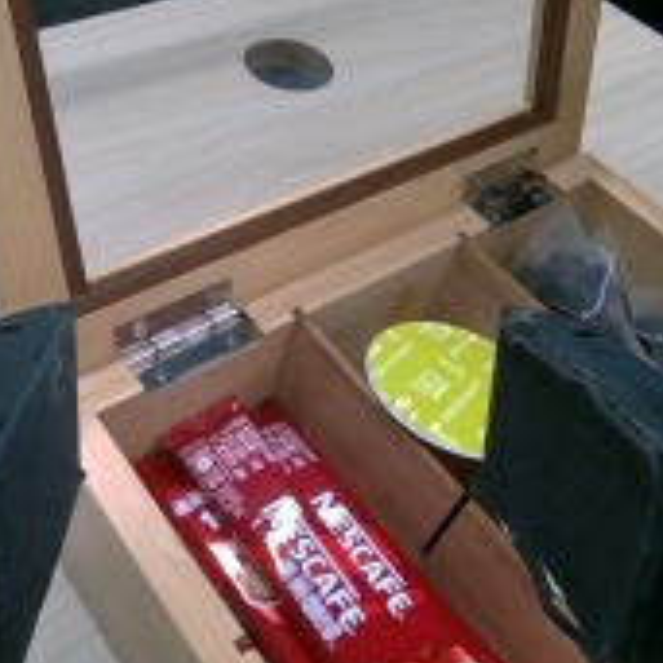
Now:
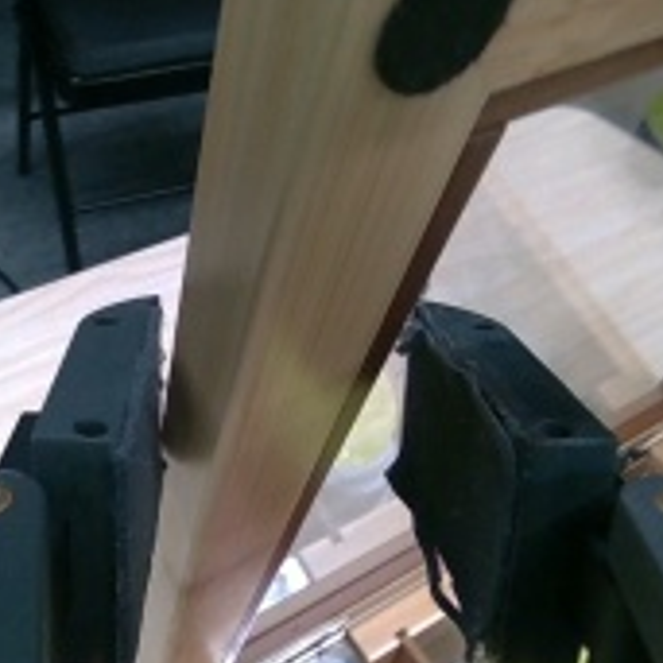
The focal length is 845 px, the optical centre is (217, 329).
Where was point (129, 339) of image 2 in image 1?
on the gripper
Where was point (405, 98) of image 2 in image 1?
moved
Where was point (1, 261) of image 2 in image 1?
out of view
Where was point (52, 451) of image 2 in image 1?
on the gripper
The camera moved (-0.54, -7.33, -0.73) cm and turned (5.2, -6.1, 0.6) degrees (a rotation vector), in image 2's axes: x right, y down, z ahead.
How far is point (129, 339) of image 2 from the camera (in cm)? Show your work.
In image 1: it moves with the camera, so can't triangulate
Depth ≈ 9.5 cm
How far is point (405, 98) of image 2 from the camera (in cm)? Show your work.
In image 1: it moved, so can't triangulate
Depth ≈ 5.9 cm
